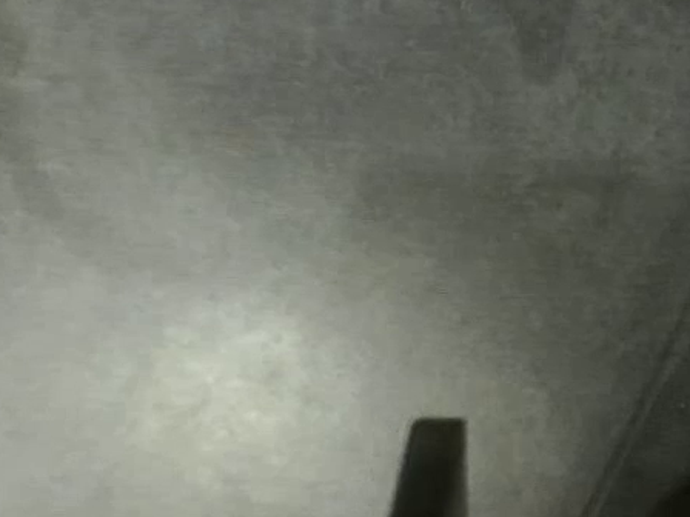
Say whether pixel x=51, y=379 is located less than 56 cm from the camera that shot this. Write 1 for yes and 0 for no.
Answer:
1
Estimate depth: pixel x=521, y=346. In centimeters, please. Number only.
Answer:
26.6
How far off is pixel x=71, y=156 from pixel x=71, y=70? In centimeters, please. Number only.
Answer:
1.8
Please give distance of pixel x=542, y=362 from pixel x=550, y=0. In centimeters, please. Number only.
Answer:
8.3
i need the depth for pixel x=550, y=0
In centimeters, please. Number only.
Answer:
24.4
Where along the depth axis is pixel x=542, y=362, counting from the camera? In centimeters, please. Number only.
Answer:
26.7
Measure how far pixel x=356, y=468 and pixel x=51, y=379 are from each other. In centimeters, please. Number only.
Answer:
7.3
